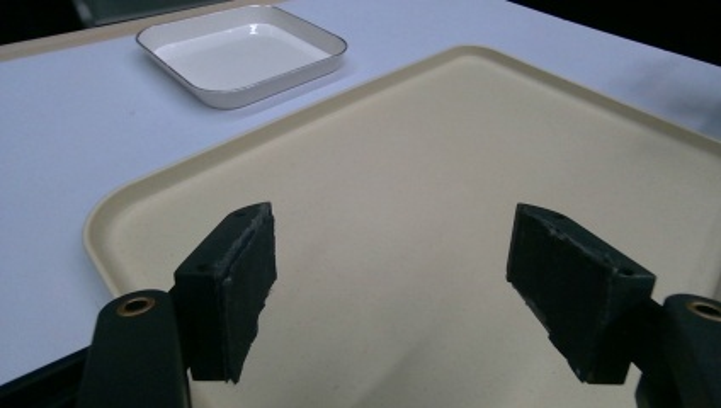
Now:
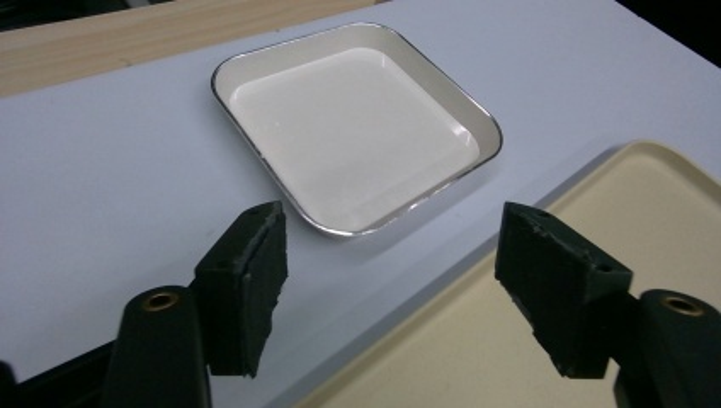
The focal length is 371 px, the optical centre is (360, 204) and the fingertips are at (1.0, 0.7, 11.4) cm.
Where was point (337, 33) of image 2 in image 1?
[235, 12]
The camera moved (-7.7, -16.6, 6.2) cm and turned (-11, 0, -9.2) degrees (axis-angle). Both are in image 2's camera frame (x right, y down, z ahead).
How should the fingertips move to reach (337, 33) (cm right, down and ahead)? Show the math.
Same point in image 1: (235, 12)
Lens distortion: small
With the camera's turn undone = (235, 12) rotated by (11, 0, 9.2) degrees = (261, -111)
Disparity in y = -111 - 33 = -144 px
Pixels from centre = -111 - 204 = -315 px
Depth = (focal length * move down - pixels from centre * move ahead) / disparity = (371 * (-16.6) - (-315) * 6.2) / (-144) = (-6158.6 - (-1953)) / (-144) = -4205.6 / (-144) = 29.2 cm
Right of the camera = (x - centre x) * depth / focal length = (337 - 360) * 29.2 / 371 = -1.8 cm
Down from the camera = (y - centre y) * depth / focal length = (33 - 204) * 29.2 / 371 = -13.5 cm
Offset = (right, down, depth) - fingertips = (-1.8, -13.5, 29.2) - (1.0, 0.7, 11.4) = (-2.8, -14.2, 17.8) cm
Would closing now pinch that exact spot? no
